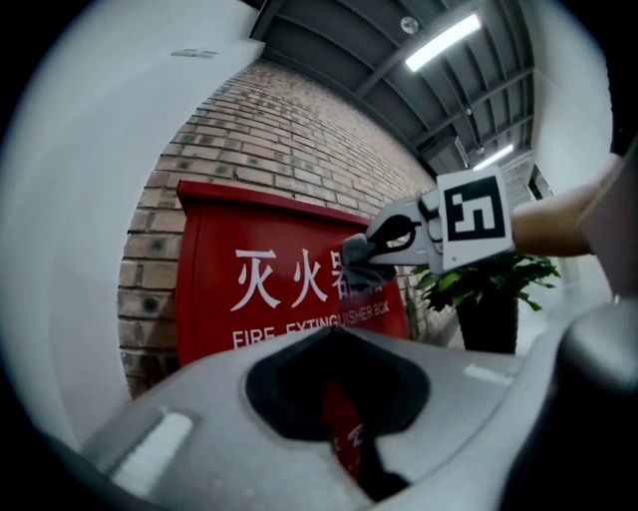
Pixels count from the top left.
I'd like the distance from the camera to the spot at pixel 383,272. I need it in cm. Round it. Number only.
22

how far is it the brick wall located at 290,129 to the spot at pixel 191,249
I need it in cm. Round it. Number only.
72

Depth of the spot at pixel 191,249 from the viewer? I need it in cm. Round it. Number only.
12

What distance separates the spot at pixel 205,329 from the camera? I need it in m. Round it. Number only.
0.10

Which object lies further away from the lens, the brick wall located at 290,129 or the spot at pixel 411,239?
brick wall located at 290,129

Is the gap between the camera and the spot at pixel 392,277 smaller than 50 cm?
yes

